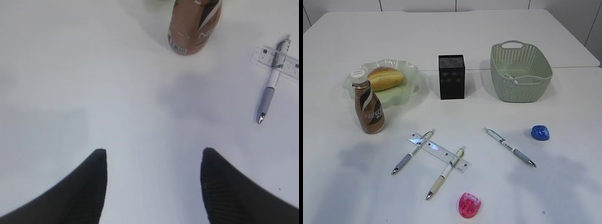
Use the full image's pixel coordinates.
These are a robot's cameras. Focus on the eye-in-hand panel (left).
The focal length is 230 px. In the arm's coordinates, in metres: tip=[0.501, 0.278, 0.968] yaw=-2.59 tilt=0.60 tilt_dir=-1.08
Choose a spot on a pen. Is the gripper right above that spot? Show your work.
Pen: pixel (270, 84)
Going straight down, the gripper lands at: (146, 161)
Gap right in the image ~ 0.177 m
Gap up in the image ~ 0.110 m
Image right, in the arm's axes = (cos(yaw), sin(yaw)) = (cos(-2.59), sin(-2.59)) = (-0.852, -0.524)
Image up, in the arm's axes = (-sin(yaw), cos(yaw)) = (0.524, -0.852)
Move = gap right * image right + gap up * image up = 0.177 * (-0.852, -0.524) + 0.110 * (0.524, -0.852) = (-0.093, -0.186) m
Goal = tip + move = (0.501, 0.278) + (-0.093, -0.186) = (0.408, 0.092) m
Length of the move = sqrt((-0.093)**2 + (-0.186)**2) = 0.208 m
Lined up (within 0.02 m)? 0.208 >= 0.02, so no
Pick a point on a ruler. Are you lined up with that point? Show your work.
Ruler: pixel (291, 64)
Going straight down, the gripper lands at: (146, 161)
Gap right in the image ~ 0.215 m
Gap up in the image ~ 0.142 m
Image right, in the arm's axes = (cos(yaw), sin(yaw)) = (cos(-2.59), sin(-2.59)) = (-0.852, -0.524)
Image up, in the arm's axes = (-sin(yaw), cos(yaw)) = (0.524, -0.852)
Move = gap right * image right + gap up * image up = 0.215 * (-0.852, -0.524) + 0.142 * (0.524, -0.852) = (-0.109, -0.234) m
Goal = tip + move = (0.501, 0.278) + (-0.109, -0.234) = (0.392, 0.044) m
Length of the move = sqrt((-0.109)**2 + (-0.234)**2) = 0.258 m
Lined up (within 0.02 m)? 0.258 >= 0.02, so no
